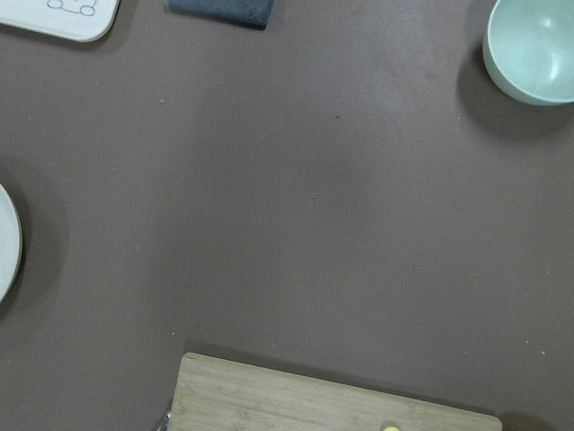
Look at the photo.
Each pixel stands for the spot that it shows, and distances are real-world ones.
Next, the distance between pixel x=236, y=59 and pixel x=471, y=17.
approx. 0.270 m
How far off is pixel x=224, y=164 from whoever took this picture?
approx. 0.467 m
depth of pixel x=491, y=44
approx. 0.431 m
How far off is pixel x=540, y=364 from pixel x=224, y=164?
approx. 0.397 m
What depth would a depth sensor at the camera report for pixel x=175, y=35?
approx. 0.483 m
